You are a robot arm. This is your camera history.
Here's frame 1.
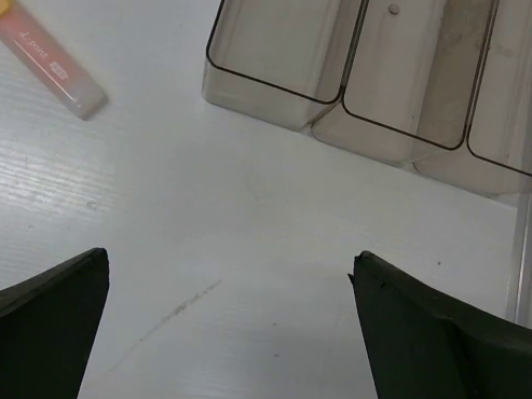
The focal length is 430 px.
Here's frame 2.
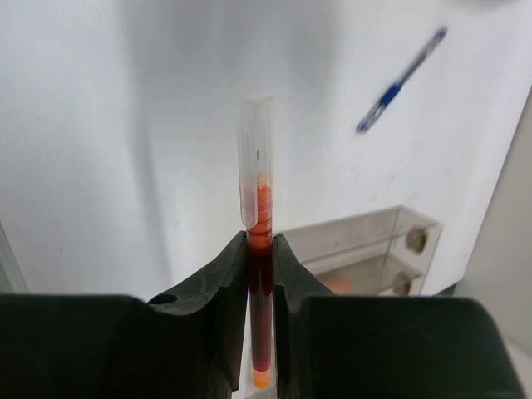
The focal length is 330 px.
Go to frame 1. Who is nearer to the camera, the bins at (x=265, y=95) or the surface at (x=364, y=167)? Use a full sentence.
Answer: Of the bins at (x=265, y=95) and the surface at (x=364, y=167), nearest the camera position is the bins at (x=265, y=95).
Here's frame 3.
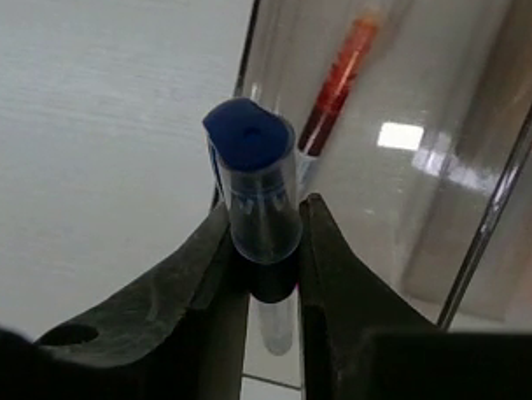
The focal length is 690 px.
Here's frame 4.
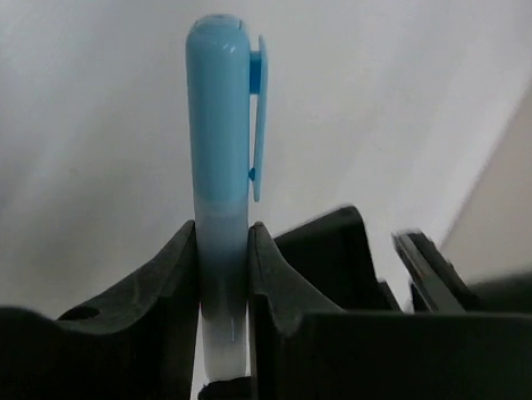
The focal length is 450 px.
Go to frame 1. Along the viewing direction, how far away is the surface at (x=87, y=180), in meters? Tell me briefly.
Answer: The depth of the surface at (x=87, y=180) is 0.259 metres.
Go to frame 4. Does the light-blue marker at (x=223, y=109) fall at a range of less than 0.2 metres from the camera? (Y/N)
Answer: Y
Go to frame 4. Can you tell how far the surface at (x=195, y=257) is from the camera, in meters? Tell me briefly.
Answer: The depth of the surface at (x=195, y=257) is 0.118 metres.
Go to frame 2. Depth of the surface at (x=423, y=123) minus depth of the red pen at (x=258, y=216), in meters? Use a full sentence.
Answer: Subtracting the depth of the red pen at (x=258, y=216) from that of the surface at (x=423, y=123) gives 0.290 metres.
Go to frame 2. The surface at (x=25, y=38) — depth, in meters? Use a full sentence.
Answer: In camera coordinates, the surface at (x=25, y=38) has a depth of 0.189 metres.
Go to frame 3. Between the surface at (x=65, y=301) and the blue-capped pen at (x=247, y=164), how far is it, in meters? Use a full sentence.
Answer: The Euclidean distance from the blue-capped pen at (x=247, y=164) to the surface at (x=65, y=301) measures 0.235 metres.
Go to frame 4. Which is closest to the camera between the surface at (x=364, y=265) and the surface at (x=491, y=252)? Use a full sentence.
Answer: The surface at (x=364, y=265) and the surface at (x=491, y=252) differ in depth, and the closer of them is the surface at (x=364, y=265).
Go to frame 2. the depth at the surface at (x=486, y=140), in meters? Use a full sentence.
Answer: The distance from the camera to the surface at (x=486, y=140) is 0.508 metres.
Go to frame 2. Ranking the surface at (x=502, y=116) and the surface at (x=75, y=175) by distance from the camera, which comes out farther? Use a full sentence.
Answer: Between the surface at (x=502, y=116) and the surface at (x=75, y=175), the greater distance from the camera belongs to the surface at (x=502, y=116).
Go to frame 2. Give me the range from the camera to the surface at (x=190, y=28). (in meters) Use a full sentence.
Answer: From the lens, the surface at (x=190, y=28) is about 0.231 metres away.
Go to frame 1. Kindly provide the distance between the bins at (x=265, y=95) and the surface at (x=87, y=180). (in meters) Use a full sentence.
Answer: The real-world distance between the bins at (x=265, y=95) and the surface at (x=87, y=180) is approximately 0.121 metres.
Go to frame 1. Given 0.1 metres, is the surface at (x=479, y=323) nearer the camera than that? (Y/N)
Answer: Y
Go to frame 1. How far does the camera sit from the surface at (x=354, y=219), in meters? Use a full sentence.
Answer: The distance between the lens and the surface at (x=354, y=219) is 0.292 metres.
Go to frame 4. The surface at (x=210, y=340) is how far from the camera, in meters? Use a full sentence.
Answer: Measured from the camera, the surface at (x=210, y=340) is 0.136 metres away.
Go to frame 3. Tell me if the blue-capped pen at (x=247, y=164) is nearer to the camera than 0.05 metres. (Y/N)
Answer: N
